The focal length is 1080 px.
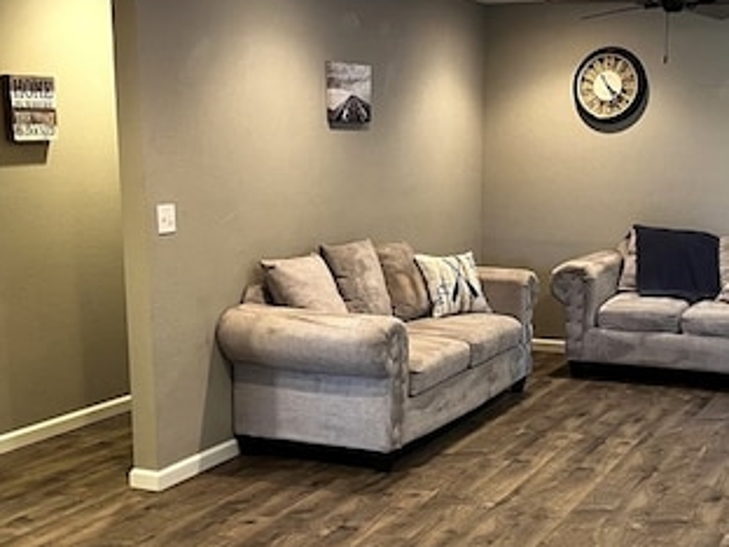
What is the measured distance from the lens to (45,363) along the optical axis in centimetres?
558

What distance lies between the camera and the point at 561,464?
503cm

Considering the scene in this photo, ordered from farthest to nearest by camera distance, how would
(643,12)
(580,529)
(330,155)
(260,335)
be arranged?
(643,12), (330,155), (260,335), (580,529)

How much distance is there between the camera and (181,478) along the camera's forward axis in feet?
15.9

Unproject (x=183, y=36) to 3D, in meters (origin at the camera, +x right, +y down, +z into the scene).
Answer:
(-0.78, -1.01, 4.83)

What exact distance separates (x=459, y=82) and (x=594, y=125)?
100cm

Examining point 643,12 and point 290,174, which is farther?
point 643,12

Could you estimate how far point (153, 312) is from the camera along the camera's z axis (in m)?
4.69

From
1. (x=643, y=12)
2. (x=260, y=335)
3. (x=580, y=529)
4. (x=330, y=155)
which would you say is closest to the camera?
(x=580, y=529)

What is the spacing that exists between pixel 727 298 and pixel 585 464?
2180mm

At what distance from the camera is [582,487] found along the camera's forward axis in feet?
15.4

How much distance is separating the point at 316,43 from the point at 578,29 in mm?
2535

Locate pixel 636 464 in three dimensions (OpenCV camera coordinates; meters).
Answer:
(1.29, 0.90, 5.02)

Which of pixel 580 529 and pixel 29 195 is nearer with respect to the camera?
pixel 580 529

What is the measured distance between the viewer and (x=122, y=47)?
4585 millimetres

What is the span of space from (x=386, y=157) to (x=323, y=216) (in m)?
0.88

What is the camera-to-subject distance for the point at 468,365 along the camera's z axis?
5539mm

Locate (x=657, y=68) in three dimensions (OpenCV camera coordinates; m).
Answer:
(1.99, -1.38, 7.44)

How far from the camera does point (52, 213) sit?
5641mm

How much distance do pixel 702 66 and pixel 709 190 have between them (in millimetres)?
816

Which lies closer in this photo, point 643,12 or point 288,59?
point 288,59

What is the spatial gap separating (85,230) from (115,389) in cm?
91

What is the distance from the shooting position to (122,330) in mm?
6126
